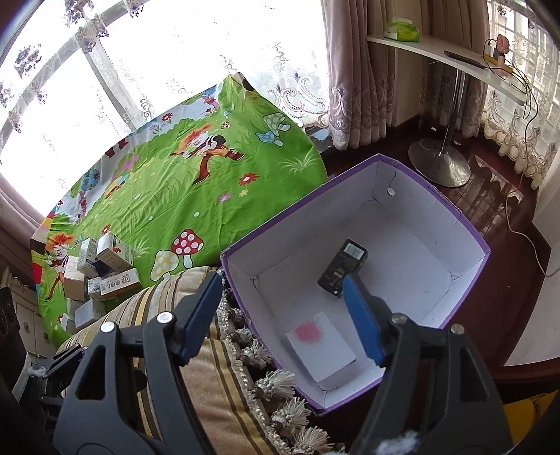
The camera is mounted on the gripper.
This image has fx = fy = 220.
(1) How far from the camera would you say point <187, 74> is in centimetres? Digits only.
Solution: 60.7
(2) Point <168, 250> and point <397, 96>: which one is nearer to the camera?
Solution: point <168, 250>
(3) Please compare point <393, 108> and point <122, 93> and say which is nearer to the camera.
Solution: point <122, 93>
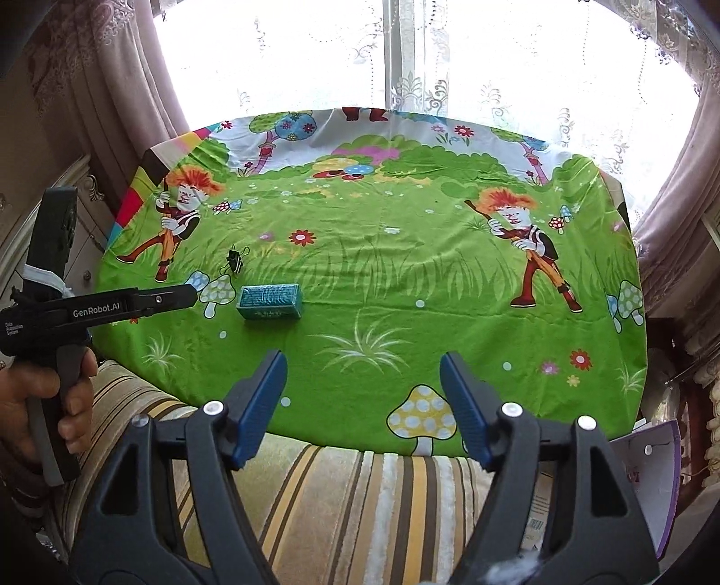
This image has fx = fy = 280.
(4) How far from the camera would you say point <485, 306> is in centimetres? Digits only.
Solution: 30.2
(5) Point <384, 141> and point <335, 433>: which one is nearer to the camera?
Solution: point <335, 433>
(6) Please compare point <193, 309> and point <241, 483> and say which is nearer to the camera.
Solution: point <241, 483>
